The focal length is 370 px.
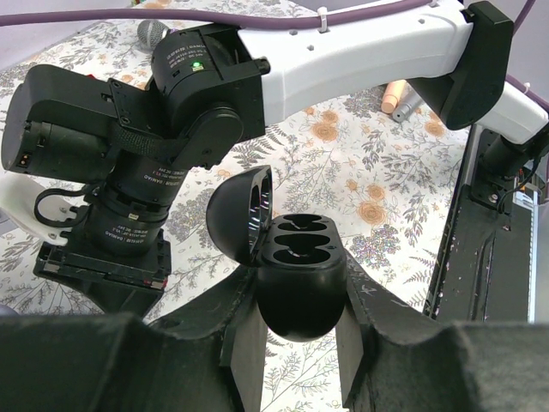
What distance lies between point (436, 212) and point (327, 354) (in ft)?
1.836

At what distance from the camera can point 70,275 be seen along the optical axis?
0.994 feet

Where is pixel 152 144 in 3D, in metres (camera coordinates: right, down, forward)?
(-0.082, -0.041, 0.258)

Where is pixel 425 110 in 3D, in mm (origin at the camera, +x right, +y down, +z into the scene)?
(295, -187, 698)

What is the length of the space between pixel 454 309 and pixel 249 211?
0.437 meters

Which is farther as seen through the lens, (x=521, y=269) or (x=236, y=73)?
(x=521, y=269)

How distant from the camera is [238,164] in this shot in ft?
1.806

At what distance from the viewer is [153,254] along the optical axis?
33.8 cm

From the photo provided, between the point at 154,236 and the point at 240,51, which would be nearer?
the point at 240,51

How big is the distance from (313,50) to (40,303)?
0.370 meters

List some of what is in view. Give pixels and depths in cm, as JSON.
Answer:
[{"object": "black charging case", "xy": [300, 287], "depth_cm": 10.1}]

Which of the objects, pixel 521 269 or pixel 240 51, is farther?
pixel 521 269

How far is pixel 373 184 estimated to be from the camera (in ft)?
1.845

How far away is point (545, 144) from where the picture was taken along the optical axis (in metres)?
0.511

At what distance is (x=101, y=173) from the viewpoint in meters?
0.264

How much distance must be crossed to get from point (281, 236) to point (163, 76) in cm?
18.5

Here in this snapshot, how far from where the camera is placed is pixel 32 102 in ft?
0.725

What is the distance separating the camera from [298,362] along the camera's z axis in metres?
0.106
